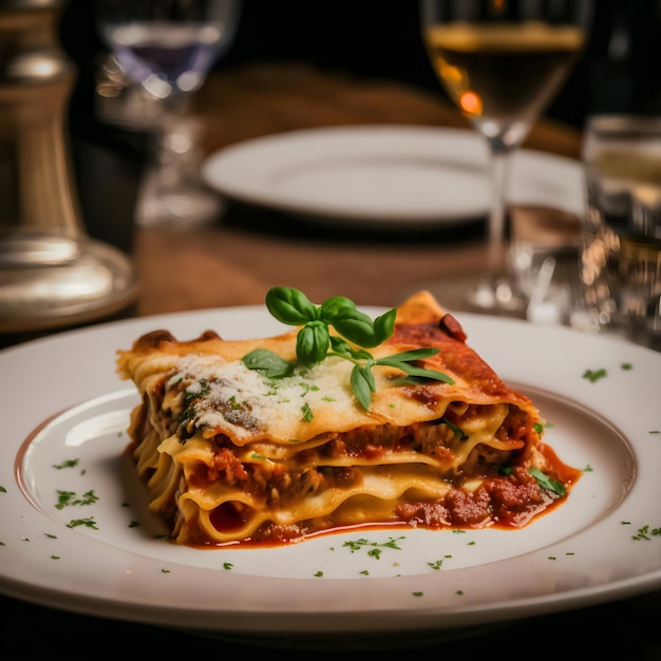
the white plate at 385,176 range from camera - 37.2 inches
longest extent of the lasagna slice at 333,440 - 5.6 inches
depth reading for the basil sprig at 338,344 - 21.6 inches
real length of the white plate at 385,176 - 8.2 inches
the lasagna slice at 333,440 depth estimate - 21.0 inches
